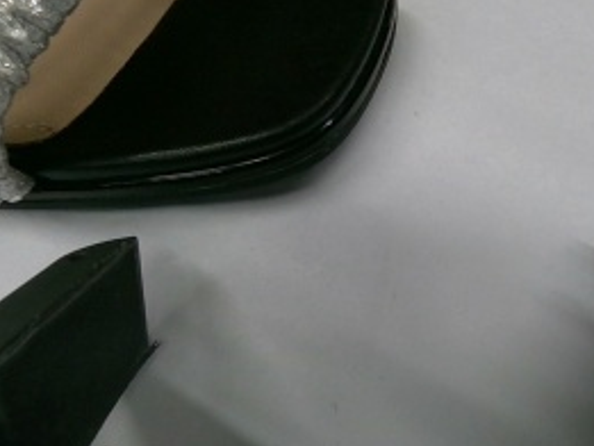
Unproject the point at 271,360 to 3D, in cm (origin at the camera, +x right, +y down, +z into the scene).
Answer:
(-0.5, 2.7, 9.8)

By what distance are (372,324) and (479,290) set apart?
0.024 meters

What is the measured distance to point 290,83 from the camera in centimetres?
10.2

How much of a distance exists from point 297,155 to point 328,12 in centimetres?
3.8

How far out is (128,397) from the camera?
96mm

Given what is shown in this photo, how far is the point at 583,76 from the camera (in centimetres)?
12.5

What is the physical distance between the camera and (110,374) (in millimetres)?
72

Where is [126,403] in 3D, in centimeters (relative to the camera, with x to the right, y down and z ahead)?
(-3.2, 3.4, 9.6)

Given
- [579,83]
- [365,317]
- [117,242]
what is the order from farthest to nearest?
[579,83] > [365,317] > [117,242]

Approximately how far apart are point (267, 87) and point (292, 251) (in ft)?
0.114

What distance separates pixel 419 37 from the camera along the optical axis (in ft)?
0.439

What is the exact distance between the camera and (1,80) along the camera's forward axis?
0.078 metres

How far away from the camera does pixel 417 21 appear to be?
136mm

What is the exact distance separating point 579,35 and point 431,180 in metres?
0.066

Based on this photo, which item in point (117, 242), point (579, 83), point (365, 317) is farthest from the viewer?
point (579, 83)

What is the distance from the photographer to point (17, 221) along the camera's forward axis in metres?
0.114

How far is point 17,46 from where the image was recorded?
0.078 m

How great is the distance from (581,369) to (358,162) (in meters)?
0.064

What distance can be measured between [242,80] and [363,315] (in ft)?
0.179

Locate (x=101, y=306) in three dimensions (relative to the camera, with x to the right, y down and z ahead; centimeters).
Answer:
(-2.6, 1.1, 6.9)

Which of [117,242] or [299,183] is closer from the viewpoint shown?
[117,242]

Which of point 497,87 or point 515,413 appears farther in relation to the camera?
point 497,87
